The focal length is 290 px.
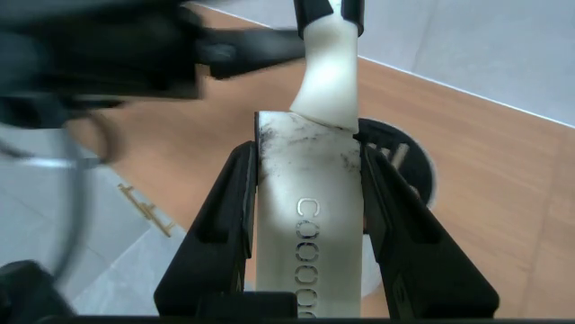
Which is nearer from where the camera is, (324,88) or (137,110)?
(324,88)

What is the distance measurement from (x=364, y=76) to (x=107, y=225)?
1.047m

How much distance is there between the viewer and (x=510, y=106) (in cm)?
62.6

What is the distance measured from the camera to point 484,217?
1.605ft

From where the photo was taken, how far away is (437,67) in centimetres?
66.6

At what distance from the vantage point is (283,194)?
13.0 centimetres

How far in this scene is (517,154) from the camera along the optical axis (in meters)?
0.575

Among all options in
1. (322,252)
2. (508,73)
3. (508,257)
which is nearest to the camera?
(322,252)

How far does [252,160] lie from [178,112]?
0.629 meters

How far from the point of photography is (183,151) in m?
0.613

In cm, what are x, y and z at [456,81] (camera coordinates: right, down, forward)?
(38.4, -18.1, 66.0)

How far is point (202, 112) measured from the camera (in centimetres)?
69.0

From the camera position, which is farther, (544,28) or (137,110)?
(137,110)

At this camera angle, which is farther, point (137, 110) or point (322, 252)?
point (137, 110)

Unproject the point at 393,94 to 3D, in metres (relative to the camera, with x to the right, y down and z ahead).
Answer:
(0.249, -0.156, 0.688)

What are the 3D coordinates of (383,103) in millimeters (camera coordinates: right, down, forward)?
(219, -131, 669)

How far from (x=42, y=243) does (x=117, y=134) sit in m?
0.586

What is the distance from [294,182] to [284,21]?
0.818 m

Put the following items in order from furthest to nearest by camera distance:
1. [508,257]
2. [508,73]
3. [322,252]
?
1. [508,73]
2. [508,257]
3. [322,252]

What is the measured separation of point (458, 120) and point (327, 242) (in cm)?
62.6

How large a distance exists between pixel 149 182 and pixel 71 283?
856 millimetres

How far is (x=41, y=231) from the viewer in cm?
92.0

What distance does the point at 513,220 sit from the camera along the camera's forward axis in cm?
48.4
